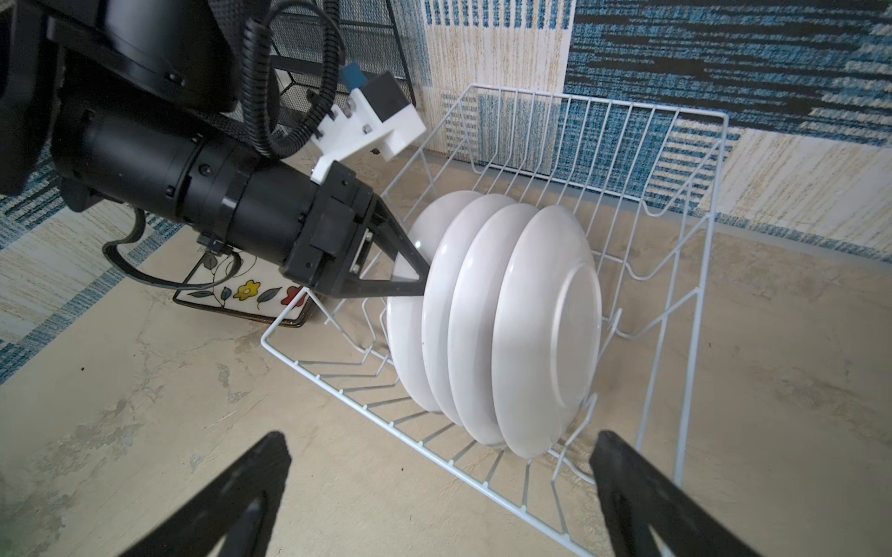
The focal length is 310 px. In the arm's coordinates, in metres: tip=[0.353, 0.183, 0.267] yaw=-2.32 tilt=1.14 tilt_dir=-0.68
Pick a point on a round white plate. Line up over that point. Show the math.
Round white plate: pixel (478, 285)
Spot straight below the gripper: (484, 513)
Error right in the picture ≈ 0.014 m
Error up in the picture ≈ 0.113 m
Picture right, in the arm's axes = (cos(yaw), sin(yaw)) = (cos(-2.32), sin(-2.32)) = (-0.681, -0.732)
Picture up, in the arm's axes = (-sin(yaw), cos(yaw)) = (0.732, -0.681)
Move = error right * picture right + error up * picture up = 0.014 * (-0.681, -0.732) + 0.113 * (0.732, -0.681) = (0.073, -0.087) m
Goal = tip + move = (0.353, 0.183) + (0.073, -0.087) = (0.426, 0.096) m
Length of the move = sqrt(0.073^2 + (-0.087)^2) = 0.114 m
Already lined up (within 0.02 m)? 0.114 >= 0.02, so no
